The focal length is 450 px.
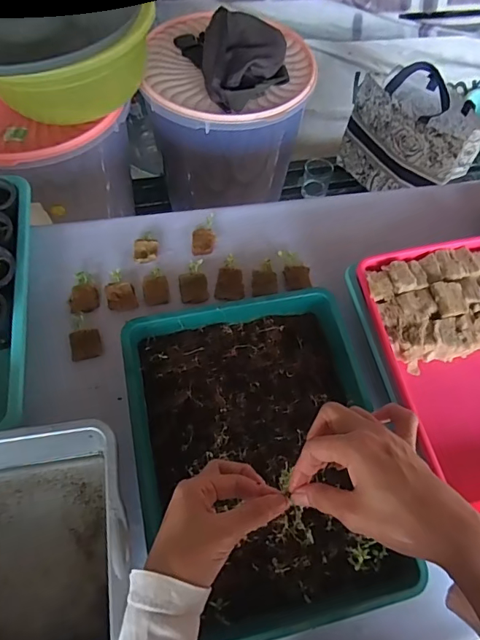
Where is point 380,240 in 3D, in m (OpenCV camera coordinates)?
(0.228, -0.128, 0.728)

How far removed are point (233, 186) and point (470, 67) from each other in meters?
0.93

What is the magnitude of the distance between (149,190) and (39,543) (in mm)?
1022

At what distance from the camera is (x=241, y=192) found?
105.3cm

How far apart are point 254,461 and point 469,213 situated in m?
0.53

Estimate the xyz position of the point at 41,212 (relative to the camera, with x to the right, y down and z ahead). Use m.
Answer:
(-0.354, -0.192, 0.810)

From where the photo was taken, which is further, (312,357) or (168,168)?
(168,168)

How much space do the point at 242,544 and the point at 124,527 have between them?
13.7 centimetres

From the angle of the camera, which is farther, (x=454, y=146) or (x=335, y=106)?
(x=335, y=106)

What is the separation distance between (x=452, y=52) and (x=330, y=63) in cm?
39.8

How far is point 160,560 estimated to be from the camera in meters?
0.31

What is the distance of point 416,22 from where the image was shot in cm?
130.9

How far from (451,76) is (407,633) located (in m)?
1.50

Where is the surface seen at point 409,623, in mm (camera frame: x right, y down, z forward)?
(172, 309, 451)

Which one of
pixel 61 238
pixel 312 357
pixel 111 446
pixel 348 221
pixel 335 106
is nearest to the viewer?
pixel 111 446

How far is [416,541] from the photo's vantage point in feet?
0.92

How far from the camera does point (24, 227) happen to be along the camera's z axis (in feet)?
1.88

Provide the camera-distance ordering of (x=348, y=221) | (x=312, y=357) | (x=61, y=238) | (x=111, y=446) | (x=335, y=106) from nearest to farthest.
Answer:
(x=111, y=446) < (x=312, y=357) < (x=61, y=238) < (x=348, y=221) < (x=335, y=106)

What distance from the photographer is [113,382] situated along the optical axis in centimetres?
55.4

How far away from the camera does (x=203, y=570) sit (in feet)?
1.00

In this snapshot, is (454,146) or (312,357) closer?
(312,357)

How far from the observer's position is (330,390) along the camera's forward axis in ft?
1.77

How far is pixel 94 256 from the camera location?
0.61 metres
